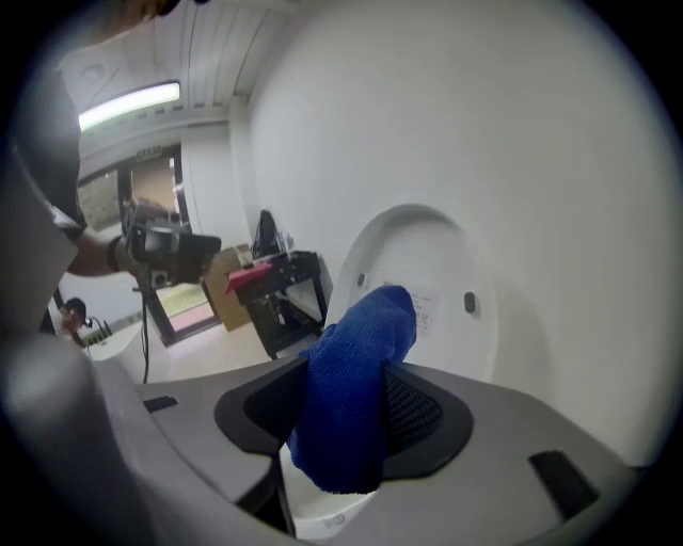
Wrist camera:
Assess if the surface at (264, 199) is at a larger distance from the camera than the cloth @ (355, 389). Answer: Yep.
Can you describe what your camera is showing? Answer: My gripper is holding a blue cloth in front of a white toilet with its lid raised, in a white-walled room with a black table and a glass door in the background.
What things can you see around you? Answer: I can see a blue cloth, a toilet with its lid up, a black table with items on it, a cardboard box, a glass door, a ceiling light and a person's arm with a dark device.
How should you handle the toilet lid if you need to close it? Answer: Lower it slowly and gently so it doesn't slam down.
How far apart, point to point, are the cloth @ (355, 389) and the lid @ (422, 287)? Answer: Approximately 28.7 cm.
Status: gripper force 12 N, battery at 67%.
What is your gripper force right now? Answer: 12 N
